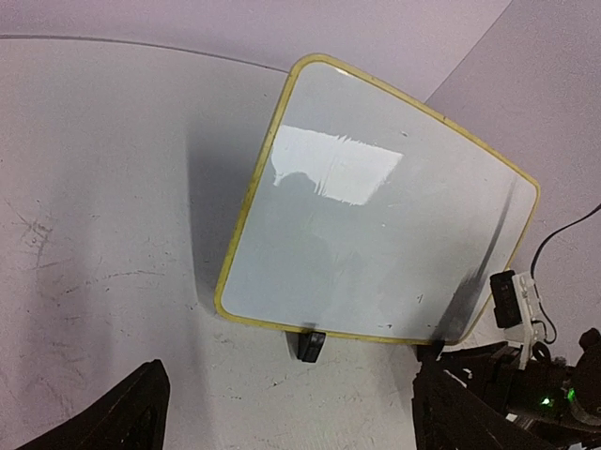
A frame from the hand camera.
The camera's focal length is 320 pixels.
How far is point (522, 280) from me, looking through this camera, in cm? The distance from the camera to point (522, 280) is 23.8 centimetres.
Estimate depth: point (408, 328). I need it in cm. From where the picture was taken, point (408, 328) is about 29.5 centimetres away.
Farther one, point (61, 51) or point (314, 397)? Of point (61, 51) and point (314, 397), the camera is farther from point (61, 51).
the depth at point (362, 436), in cm? Along the camera's viewing axis, point (362, 436) is 24.8 centimetres out.
Point (408, 328) and point (362, 436): distance, in cm? The distance of point (408, 328) from point (362, 436) is about 11.7 centimetres.
Which is at a greater distance from the camera, point (257, 97) or point (502, 206)? Ranking point (257, 97) and point (502, 206) by depth, the farther comes out as point (257, 97).
